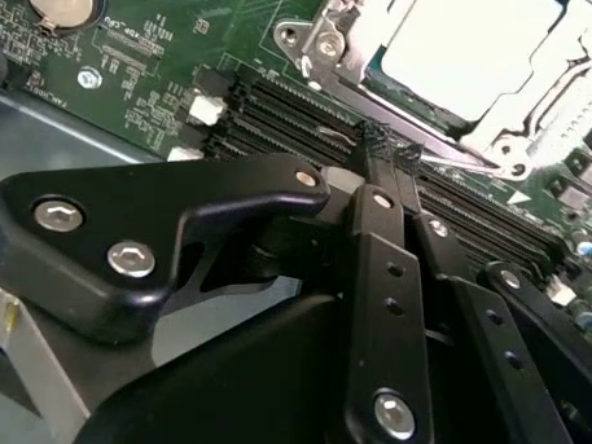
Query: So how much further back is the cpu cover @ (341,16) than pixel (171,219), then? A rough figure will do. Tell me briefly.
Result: From the camera, the cpu cover @ (341,16) is more distant than pixel (171,219) by 3 in.
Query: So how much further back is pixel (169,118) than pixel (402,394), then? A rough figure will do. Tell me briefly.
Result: From the camera, pixel (169,118) is more distant than pixel (402,394) by 5 in.
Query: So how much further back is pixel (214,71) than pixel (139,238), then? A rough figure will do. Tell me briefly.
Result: From the camera, pixel (214,71) is more distant than pixel (139,238) by 3 in.
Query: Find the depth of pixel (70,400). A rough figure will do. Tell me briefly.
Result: In this image, the depth of pixel (70,400) is roughly 3 in.
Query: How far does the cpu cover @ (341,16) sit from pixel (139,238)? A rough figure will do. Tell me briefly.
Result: The vector from pixel (139,238) to the cpu cover @ (341,16) has a length of 4 in.
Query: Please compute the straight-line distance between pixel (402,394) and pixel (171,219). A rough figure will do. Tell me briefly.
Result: The vector from pixel (402,394) to pixel (171,219) has a length of 2 in.
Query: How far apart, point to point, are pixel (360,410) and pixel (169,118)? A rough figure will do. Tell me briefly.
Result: Measured in 3D, the distance from pixel (360,410) to pixel (169,118) is 6 in.
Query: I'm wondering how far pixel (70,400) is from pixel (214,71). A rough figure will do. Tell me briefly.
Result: distance from pixel (214,71) to pixel (70,400) is roughly 4 in
